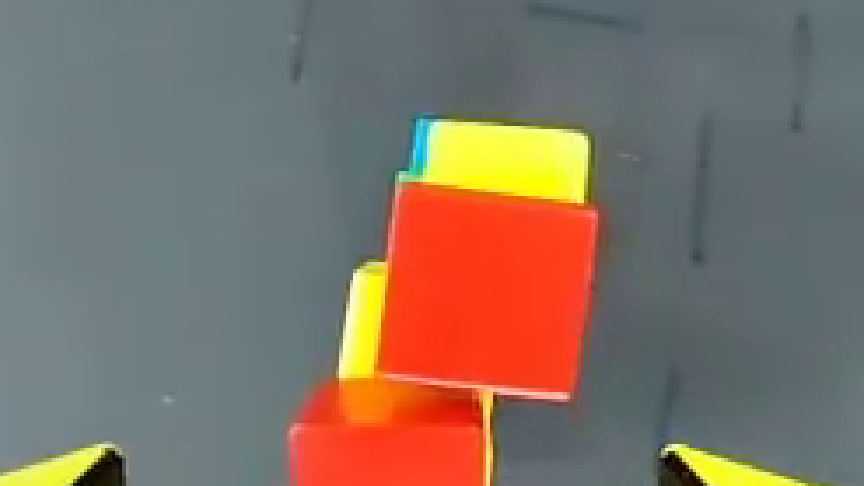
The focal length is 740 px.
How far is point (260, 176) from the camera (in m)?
0.23
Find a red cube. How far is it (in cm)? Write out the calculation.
Pixel: (491, 274)
Edges: (391, 278), (588, 305)
Size in pixels = sqrt((588 - 391)^2 + (305 - 278)^2) = 199 px
Real size: about 2.9 cm
Distance from the camera = focal length * real size / size in pixels = 740 * 2.9 / 199 = 10.8 cm
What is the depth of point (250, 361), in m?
0.23
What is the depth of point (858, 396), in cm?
21.5
